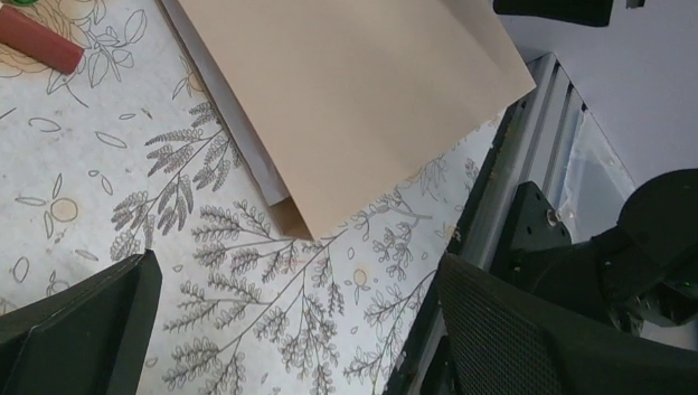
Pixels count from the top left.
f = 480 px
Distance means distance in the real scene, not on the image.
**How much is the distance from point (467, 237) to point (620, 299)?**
103 mm

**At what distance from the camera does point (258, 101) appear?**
231 mm

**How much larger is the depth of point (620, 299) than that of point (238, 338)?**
77 mm

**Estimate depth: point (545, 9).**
359 mm

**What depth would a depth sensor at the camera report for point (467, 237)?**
353 mm

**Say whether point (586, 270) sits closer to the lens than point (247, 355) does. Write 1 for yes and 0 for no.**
0

